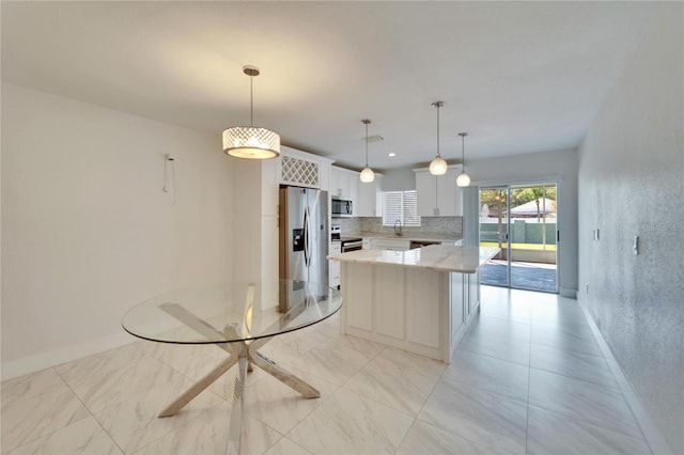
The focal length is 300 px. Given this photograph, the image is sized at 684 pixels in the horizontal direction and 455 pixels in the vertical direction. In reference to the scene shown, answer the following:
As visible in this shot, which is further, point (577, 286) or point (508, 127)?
point (577, 286)

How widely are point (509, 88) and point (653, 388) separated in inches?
88.9

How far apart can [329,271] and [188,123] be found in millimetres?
2864

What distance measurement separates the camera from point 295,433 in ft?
5.77

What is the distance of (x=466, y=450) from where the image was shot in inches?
63.9

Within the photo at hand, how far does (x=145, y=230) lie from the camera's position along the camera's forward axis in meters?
3.24

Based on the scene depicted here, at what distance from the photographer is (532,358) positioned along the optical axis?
8.73 feet

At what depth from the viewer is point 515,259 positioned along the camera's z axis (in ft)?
17.1

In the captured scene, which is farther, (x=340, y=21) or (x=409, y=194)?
(x=409, y=194)

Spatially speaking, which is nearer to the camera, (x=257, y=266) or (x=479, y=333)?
(x=479, y=333)

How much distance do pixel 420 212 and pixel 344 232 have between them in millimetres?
1666

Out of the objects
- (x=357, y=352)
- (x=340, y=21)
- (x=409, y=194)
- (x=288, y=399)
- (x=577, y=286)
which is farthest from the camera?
(x=409, y=194)

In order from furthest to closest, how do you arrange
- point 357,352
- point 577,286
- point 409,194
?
1. point 409,194
2. point 577,286
3. point 357,352

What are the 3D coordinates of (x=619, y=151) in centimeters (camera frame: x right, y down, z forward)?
(215, -59, 231)

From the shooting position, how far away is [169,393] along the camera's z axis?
218 centimetres

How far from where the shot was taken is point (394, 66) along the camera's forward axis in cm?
217

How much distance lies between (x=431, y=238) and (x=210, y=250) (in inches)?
155

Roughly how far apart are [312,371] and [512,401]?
4.82 feet

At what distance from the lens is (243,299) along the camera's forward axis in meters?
2.31

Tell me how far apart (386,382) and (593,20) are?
266 cm

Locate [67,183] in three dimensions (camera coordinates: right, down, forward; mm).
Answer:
(-2488, -402, 2707)

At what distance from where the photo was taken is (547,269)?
5.03 m

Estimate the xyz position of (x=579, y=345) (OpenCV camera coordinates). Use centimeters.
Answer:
(232, 115, 291)
